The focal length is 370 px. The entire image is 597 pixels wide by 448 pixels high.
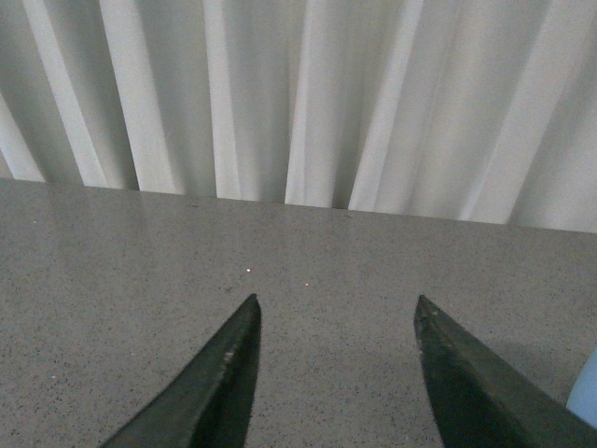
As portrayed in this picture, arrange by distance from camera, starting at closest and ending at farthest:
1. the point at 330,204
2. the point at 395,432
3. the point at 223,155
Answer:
the point at 395,432 → the point at 223,155 → the point at 330,204

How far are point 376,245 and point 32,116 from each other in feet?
2.206

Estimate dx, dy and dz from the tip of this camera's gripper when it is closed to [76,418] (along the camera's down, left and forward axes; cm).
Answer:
(15.2, 21.3, 23.7)

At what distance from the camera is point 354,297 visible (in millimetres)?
492

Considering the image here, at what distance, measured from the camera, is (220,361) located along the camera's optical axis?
72mm

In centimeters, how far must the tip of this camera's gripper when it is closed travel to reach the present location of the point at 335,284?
41.7

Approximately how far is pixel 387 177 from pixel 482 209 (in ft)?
0.583

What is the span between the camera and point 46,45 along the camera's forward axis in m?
0.573

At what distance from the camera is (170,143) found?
0.649 m

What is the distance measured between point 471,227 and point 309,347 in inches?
15.76

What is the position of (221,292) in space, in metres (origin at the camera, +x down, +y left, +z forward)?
(0.083, 0.101, 0.491)

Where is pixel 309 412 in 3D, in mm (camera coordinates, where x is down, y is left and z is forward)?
(173, -11, 352)

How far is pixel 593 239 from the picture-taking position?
0.628 m

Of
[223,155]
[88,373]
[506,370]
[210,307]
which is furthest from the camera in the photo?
[223,155]

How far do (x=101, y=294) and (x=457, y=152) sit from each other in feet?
1.880

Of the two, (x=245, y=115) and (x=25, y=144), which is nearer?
(x=245, y=115)

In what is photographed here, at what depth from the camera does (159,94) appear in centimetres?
59.4

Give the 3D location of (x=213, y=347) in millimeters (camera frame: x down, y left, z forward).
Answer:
(24, 17, 76)

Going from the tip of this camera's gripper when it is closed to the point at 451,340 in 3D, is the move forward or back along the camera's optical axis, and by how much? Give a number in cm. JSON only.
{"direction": "back", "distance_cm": 2.2}

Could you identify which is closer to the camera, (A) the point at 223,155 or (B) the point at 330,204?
(A) the point at 223,155

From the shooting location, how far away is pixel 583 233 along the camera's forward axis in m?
0.644

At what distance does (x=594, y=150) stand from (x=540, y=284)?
0.767ft

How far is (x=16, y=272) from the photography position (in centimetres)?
51.3

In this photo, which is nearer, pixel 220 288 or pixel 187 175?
pixel 220 288

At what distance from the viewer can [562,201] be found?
0.632m

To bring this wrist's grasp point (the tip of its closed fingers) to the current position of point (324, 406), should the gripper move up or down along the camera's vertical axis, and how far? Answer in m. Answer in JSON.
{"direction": "down", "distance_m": 0.149}

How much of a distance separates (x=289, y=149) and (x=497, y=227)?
39.5 cm
